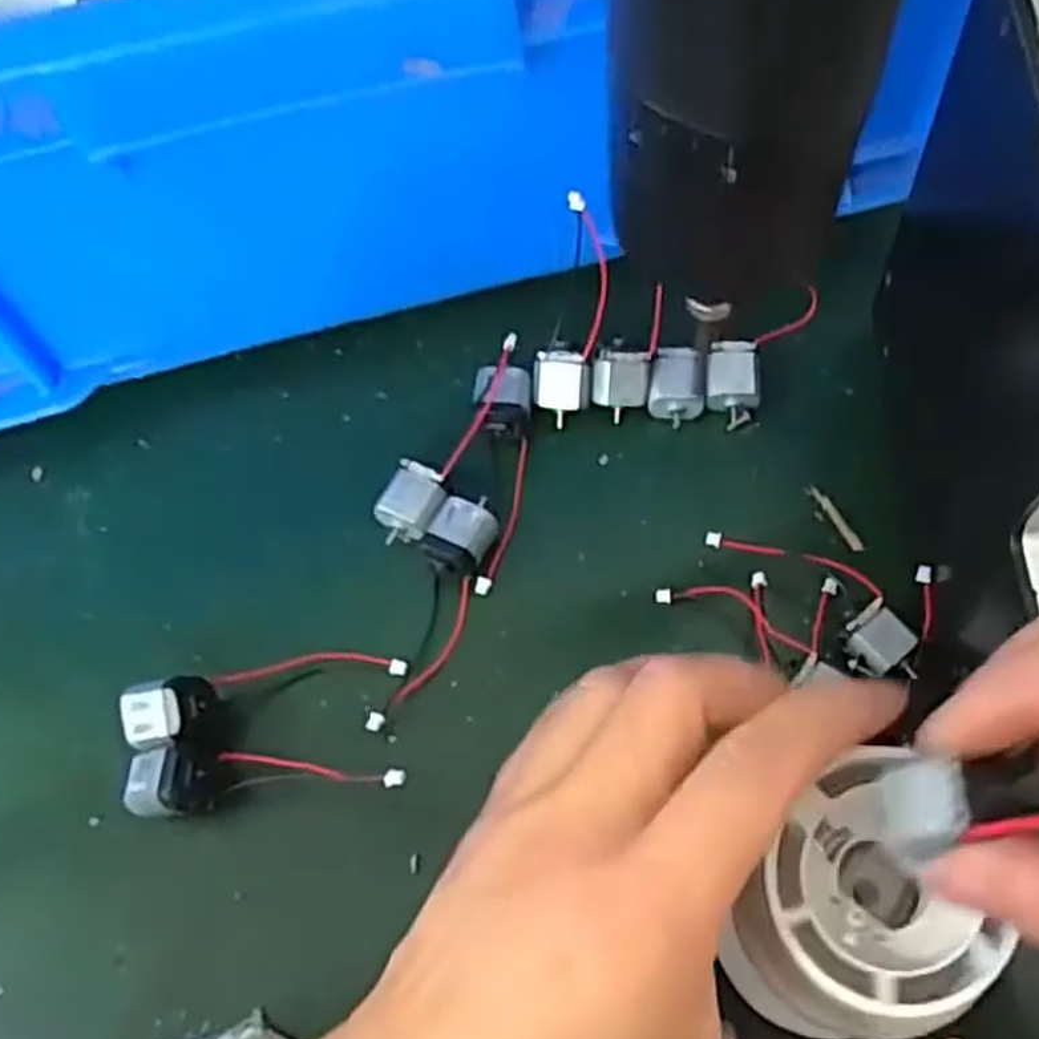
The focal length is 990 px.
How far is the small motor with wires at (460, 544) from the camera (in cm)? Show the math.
Opposite edges: (471, 500), (380, 731)
True size: about 7.8 cm
Size in the image = sqrt((471 - 380)^2 + (731 - 500)^2) = 248 px
Depth = focal length * true size / size in the image = 990 * 7.8 / 248 = 31.1 cm
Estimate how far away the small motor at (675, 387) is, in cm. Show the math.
Opposite edges: (676, 347), (677, 426)
True size: about 2.8 cm
Size in the image = sqrt((677 - 676)^2 + (426 - 347)^2) = 79 px
Depth = focal length * true size / size in the image = 990 * 2.8 / 79 = 35.1 cm
